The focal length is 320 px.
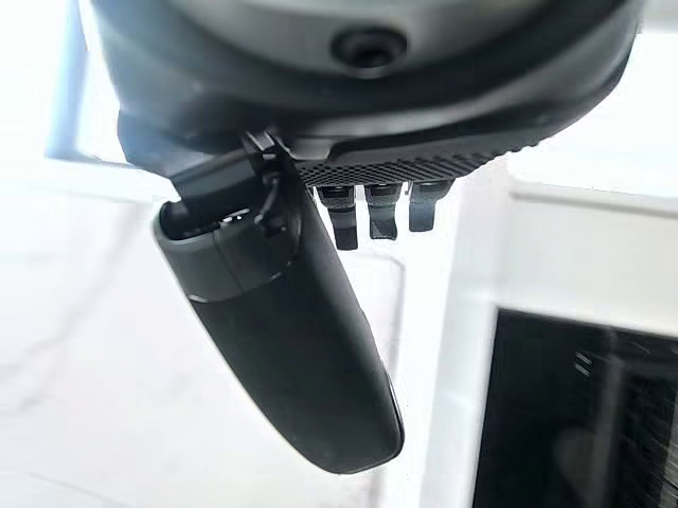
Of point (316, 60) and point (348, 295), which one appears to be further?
point (348, 295)

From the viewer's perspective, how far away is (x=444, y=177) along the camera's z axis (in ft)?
0.284

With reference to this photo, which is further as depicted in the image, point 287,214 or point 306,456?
point 306,456

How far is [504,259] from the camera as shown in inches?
10.47

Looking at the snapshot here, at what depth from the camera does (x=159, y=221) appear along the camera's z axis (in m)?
0.062

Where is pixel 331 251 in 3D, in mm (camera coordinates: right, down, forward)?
(-2, -3, 72)

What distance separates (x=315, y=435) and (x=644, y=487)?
0.357m

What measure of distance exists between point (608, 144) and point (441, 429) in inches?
11.09

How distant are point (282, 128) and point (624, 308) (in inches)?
13.13

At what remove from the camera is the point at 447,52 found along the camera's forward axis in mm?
43

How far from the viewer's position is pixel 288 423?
0.082 m

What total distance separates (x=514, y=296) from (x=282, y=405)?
249mm

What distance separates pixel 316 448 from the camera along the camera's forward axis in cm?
8.7

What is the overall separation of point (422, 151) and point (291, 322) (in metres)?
0.043

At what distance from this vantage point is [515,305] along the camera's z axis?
267mm

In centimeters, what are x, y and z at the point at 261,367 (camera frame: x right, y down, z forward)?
(-1.8, 2.4, 7.3)

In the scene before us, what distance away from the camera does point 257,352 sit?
0.233ft

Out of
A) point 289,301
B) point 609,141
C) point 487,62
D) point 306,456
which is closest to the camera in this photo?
point 487,62

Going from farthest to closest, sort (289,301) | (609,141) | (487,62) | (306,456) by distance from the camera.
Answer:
(609,141) > (306,456) > (289,301) > (487,62)

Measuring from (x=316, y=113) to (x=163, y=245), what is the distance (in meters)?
0.038

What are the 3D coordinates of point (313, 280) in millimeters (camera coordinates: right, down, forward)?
(-5, 3, 66)

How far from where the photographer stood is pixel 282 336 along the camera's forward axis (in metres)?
0.069

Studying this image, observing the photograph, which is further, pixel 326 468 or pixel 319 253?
pixel 326 468
